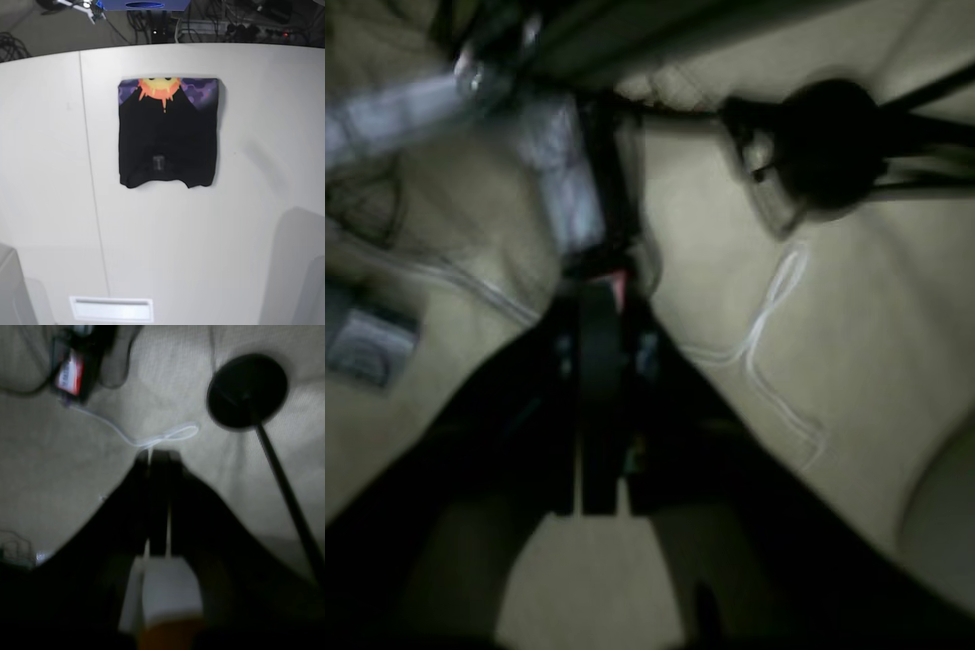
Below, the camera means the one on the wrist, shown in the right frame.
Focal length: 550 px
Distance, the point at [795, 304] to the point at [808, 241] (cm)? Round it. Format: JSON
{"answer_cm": 3}
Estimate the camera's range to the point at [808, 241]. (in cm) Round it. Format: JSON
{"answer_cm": 29}
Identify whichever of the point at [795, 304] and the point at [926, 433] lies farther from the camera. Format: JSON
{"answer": "point at [926, 433]"}
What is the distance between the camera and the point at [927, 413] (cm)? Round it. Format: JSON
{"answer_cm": 35}
